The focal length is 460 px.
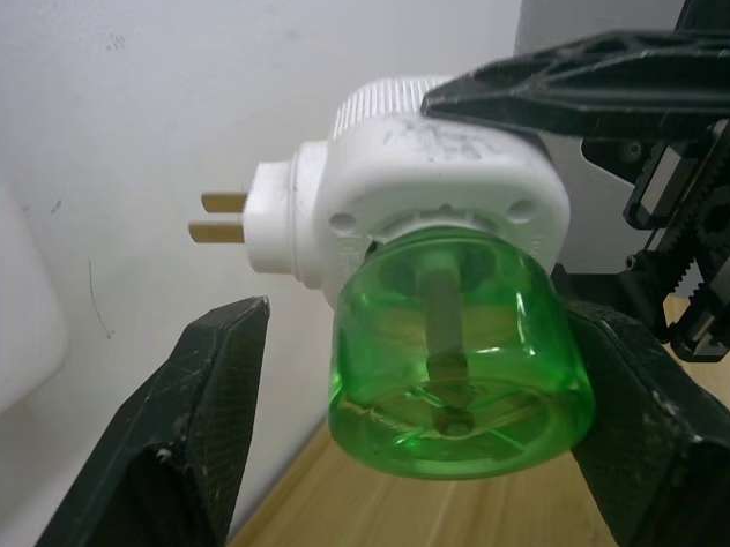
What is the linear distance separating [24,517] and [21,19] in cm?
16.0

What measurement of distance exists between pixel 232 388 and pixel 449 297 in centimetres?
3.8

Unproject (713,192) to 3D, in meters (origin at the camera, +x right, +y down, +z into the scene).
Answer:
(0.086, -0.020, 0.112)

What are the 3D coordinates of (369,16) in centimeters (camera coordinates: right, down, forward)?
(0.2, -16.0, 28.1)

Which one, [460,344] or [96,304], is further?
[96,304]

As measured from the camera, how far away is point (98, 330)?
16.6 cm

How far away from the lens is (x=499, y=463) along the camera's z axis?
0.261 ft

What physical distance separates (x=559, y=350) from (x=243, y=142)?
0.182m

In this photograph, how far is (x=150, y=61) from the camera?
6.49 inches

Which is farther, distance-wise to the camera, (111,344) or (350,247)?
(111,344)

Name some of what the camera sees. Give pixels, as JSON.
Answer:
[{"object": "clear green liquid bottle", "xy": [456, 350]}]

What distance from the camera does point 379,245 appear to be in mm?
89

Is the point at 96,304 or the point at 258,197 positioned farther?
the point at 96,304

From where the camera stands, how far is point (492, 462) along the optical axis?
80 millimetres

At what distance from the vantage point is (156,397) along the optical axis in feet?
0.209

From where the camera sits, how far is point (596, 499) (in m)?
0.077

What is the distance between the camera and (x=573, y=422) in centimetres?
7.3
